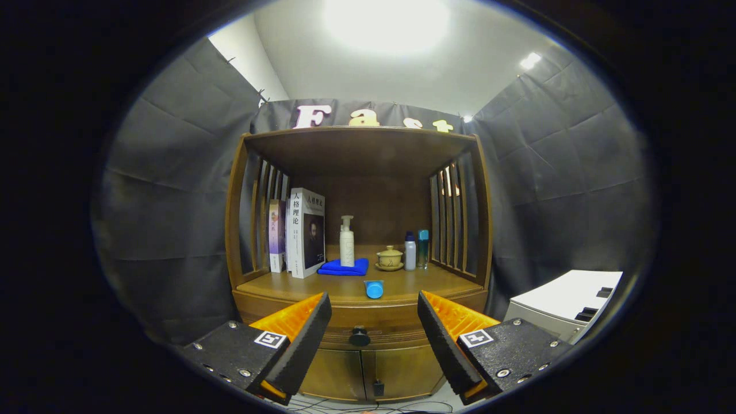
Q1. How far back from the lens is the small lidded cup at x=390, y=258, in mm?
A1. About 639 millimeters.

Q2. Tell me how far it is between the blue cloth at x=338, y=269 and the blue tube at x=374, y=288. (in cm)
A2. About 23.7 centimeters.

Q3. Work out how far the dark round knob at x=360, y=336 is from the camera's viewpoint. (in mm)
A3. About 321 millimeters.

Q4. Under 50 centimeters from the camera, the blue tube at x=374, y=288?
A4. Yep.

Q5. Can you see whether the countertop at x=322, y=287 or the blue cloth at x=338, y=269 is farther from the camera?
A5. The blue cloth.

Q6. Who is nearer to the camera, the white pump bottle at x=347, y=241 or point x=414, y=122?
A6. The white pump bottle at x=347, y=241.

